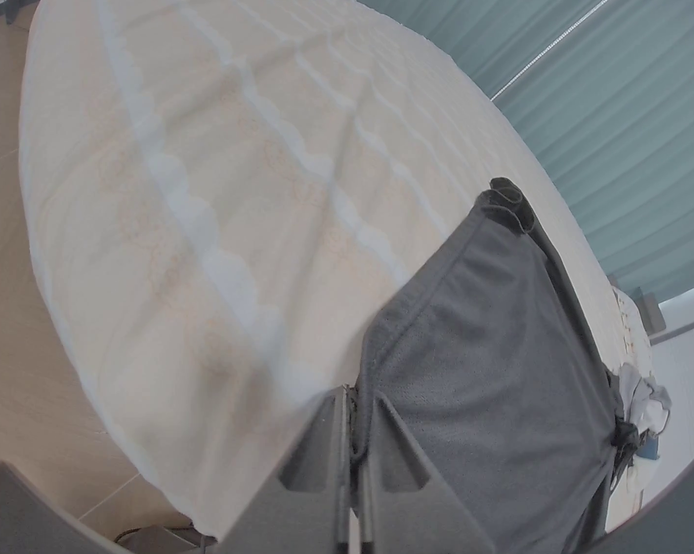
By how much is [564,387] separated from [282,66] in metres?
0.392

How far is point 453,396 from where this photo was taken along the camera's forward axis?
120mm

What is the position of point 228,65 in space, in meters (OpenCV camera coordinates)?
(-0.082, -0.142, 0.129)

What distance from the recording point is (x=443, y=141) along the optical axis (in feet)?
0.842

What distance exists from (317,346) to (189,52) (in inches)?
8.05

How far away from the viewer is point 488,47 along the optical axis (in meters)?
0.951

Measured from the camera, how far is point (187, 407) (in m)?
0.075

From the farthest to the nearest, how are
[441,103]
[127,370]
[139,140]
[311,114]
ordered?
[441,103] → [311,114] → [139,140] → [127,370]

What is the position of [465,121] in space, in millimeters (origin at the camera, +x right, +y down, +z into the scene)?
(204, -267, 366)

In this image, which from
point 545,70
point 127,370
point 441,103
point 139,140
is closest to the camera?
point 127,370

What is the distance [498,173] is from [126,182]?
43.1 cm

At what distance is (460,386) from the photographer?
4.93 inches

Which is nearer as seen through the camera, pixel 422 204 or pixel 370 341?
pixel 370 341

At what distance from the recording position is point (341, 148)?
6.09 inches

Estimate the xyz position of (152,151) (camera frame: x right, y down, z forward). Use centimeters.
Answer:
(-9.1, -5.7, 9.2)

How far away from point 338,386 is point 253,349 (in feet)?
0.119

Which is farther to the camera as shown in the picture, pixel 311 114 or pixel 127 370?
pixel 311 114

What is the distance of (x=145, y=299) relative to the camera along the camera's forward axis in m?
0.078

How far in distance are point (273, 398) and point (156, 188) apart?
0.323 ft

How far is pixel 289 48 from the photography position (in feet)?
0.563

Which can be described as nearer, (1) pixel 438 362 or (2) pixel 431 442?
(2) pixel 431 442

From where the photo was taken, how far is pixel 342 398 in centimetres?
8.3

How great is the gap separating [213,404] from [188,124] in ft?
0.425
